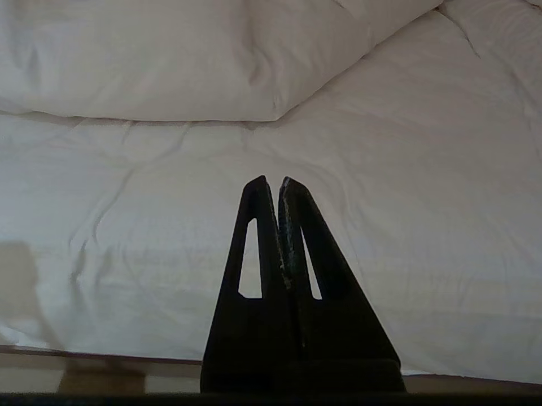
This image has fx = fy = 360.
- Out of the spot at 322,31 and the spot at 141,182, which is closer in?
A. the spot at 322,31
B. the spot at 141,182
- B
- What is the depth value of the spot at 402,262?
A. 44.4 centimetres
B. 25.7 centimetres
- A
- How far away from the viewer does the spot at 171,277 sit?
A. 45.9 centimetres
B. 117.0 centimetres
C. 73.3 centimetres
- A
- Compute the depth of the spot at 62,216 in camera coordinates.
A. 45.8 centimetres
B. 79.0 centimetres
C. 26.5 centimetres
D. 15.3 centimetres
- A
- What's the distance to the spot at 49,179 from the camera position?
A. 49.1 centimetres
B. 34.6 centimetres
- A
